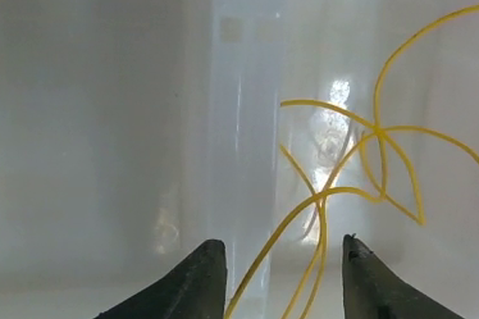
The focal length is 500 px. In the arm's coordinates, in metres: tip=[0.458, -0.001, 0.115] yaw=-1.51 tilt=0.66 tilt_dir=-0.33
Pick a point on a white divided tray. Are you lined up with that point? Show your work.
White divided tray: pixel (51, 32)
Going straight down, the gripper lands at: (270, 235)
Gap right in the image ≈ -0.069 m
Gap up in the image ≈ 0.066 m
Image right, in the arm's axes = (cos(yaw), sin(yaw)) = (cos(-1.51), sin(-1.51)) = (0.061, -0.998)
Image up, in the arm's axes = (-sin(yaw), cos(yaw)) = (0.998, 0.061)
Move = gap right * image right + gap up * image up = -0.069 * (0.061, -0.998) + 0.066 * (0.998, 0.061) = (0.062, 0.073) m
Goal = tip + move = (0.458, -0.001) + (0.062, 0.073) = (0.520, 0.072) m
Length of the move = sqrt(0.062^2 + 0.073^2) = 0.096 m
Lined up (within 0.02 m)? 0.096 >= 0.02, so no
